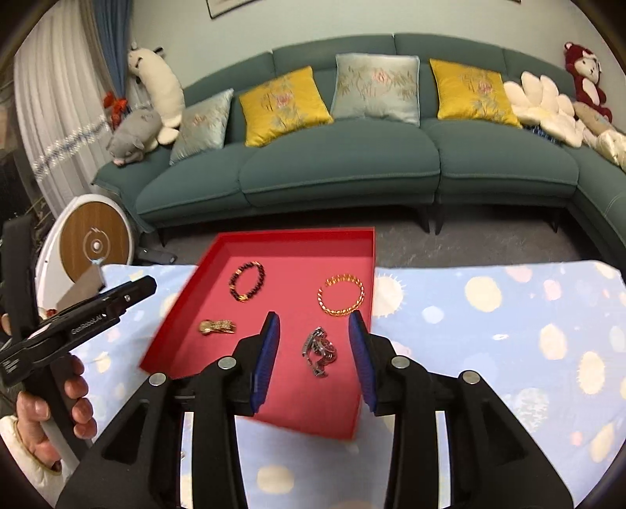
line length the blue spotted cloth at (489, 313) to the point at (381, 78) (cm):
105.6
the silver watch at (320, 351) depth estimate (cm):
22.1
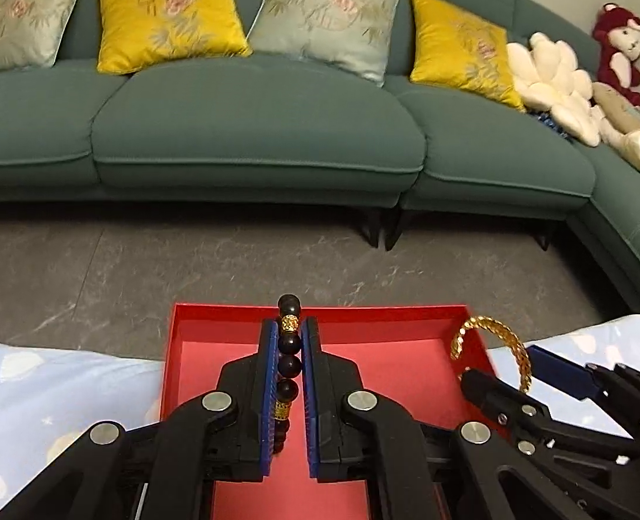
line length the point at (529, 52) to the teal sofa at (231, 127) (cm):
127.1
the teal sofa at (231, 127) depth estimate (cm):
64.2
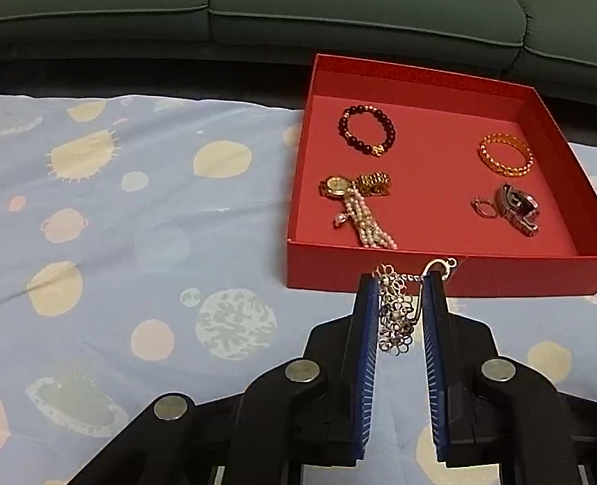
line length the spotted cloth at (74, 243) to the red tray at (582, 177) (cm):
41.2
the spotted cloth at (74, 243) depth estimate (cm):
29.9
